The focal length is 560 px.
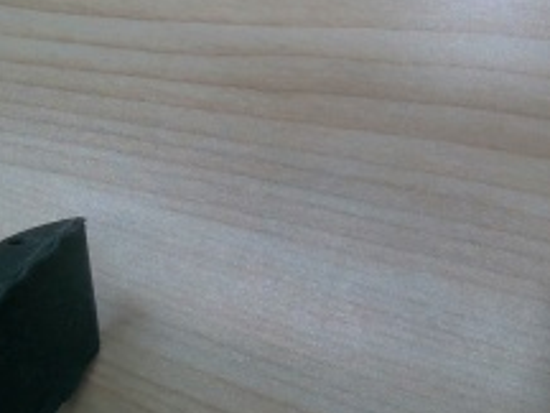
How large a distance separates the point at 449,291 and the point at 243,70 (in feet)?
0.22

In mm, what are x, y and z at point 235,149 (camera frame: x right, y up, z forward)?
(-8, 12, 117)

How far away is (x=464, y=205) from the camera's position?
108 millimetres

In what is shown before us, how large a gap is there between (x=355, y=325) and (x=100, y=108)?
0.07 metres

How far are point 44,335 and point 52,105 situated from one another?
0.07m

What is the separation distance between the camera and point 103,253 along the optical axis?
10.8cm

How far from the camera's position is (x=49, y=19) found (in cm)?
13.7

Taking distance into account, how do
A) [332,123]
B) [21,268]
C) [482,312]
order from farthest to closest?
1. [332,123]
2. [482,312]
3. [21,268]

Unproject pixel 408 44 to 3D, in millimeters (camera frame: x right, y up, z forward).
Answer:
(31, 38, 127)

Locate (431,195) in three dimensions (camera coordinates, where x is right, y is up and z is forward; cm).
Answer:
(3.2, 0.2, 10.9)

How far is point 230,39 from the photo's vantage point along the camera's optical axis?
0.13 m

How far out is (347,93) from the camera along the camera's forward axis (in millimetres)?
122

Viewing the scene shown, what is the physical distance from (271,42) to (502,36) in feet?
0.18

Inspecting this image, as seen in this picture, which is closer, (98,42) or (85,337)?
(85,337)

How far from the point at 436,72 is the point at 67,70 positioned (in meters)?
0.08

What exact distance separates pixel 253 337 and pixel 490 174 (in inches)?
2.26

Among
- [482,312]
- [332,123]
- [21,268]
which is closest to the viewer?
[21,268]

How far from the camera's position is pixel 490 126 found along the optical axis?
0.12 m

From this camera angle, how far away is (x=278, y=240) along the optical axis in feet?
0.35

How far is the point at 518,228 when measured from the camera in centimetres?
10.5

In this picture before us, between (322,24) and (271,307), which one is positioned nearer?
(271,307)

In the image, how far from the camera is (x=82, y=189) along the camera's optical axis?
0.12m

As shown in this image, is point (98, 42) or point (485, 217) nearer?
point (485, 217)
